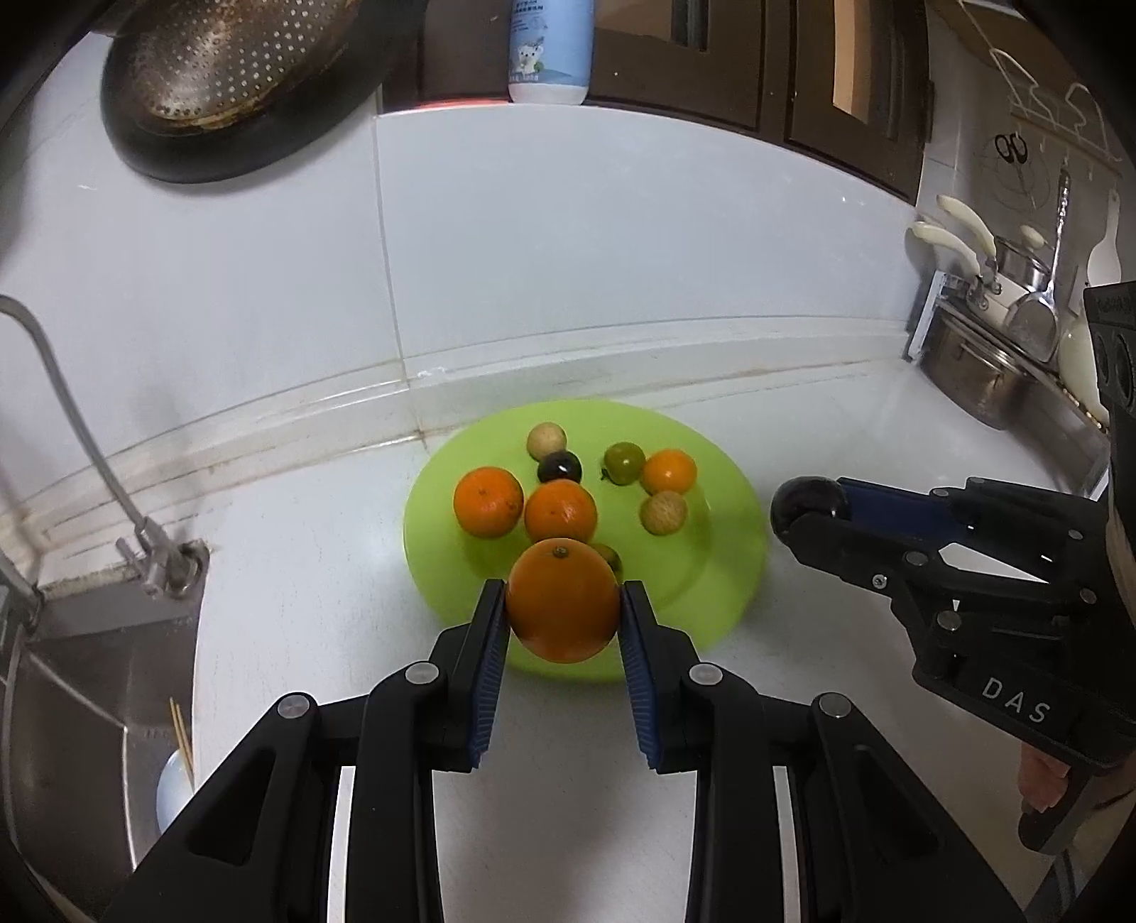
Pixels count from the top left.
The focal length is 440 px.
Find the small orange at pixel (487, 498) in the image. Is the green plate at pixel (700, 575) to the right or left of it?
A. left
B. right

B. right

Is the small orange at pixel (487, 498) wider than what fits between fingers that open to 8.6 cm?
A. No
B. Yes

A. No

